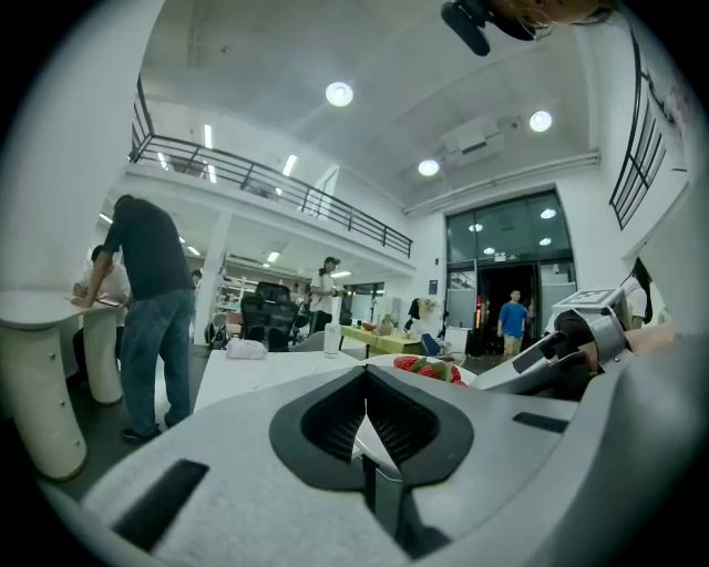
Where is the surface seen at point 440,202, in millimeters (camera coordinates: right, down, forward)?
(2704, -2806, 5079)

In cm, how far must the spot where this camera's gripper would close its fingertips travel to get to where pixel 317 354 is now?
89.4

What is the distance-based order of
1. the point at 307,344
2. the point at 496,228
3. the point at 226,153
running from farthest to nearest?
the point at 496,228 > the point at 226,153 > the point at 307,344

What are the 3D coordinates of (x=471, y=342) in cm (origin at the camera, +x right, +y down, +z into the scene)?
(306.2, 162.7, 403.4)

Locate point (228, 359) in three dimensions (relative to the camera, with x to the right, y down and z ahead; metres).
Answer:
(-0.556, 0.317, 0.565)

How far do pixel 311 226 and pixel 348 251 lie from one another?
1102 millimetres

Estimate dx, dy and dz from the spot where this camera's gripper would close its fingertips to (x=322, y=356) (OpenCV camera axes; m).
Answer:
(-0.222, 0.352, 0.781)

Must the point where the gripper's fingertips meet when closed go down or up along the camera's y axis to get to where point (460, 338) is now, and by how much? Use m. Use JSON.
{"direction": "down", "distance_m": 1.380}

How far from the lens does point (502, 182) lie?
11.527ft

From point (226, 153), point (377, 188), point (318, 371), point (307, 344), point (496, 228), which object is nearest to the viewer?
point (318, 371)

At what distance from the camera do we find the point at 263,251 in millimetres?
4424

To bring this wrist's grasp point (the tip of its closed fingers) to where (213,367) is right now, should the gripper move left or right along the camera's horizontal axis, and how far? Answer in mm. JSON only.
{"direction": "left", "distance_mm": 546}

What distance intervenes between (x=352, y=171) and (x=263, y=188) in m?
2.686

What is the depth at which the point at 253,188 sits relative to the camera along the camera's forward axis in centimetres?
290.5

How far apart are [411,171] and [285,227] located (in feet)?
14.053

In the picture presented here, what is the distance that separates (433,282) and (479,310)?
1.606m

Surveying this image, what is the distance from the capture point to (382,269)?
551.8 cm

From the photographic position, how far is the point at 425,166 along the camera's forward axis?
12.853 ft

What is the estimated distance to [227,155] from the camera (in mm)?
2436

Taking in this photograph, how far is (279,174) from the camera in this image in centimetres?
318.0

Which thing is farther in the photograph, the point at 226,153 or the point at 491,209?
the point at 491,209

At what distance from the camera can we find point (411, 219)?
6.267 metres

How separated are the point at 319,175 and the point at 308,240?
338.5 cm

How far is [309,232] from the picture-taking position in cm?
348.0

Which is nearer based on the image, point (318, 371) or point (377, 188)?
point (318, 371)

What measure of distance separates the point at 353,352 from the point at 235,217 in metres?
3.989

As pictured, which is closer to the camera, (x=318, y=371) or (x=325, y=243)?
(x=318, y=371)
